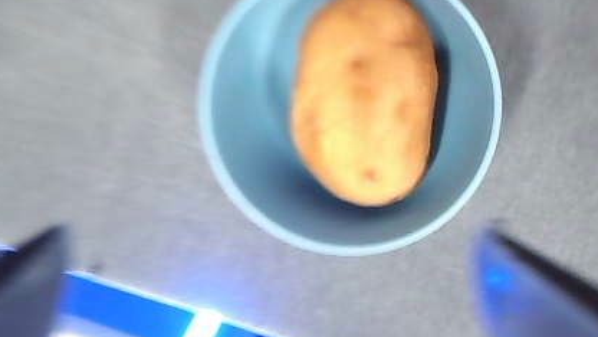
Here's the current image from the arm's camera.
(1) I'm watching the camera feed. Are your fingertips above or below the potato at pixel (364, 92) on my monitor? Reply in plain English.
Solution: In the 2D image, the fingertips are below the potato at pixel (364, 92).
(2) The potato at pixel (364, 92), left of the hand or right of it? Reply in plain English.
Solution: Right, as far as I can tell.
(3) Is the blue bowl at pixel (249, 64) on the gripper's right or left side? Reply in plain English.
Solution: It's left for the blue bowl at pixel (249, 64).
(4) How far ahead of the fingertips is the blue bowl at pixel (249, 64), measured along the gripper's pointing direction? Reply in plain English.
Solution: 163 mm ahead.
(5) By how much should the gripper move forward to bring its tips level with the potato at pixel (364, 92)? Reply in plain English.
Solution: Approximately 126 mm.
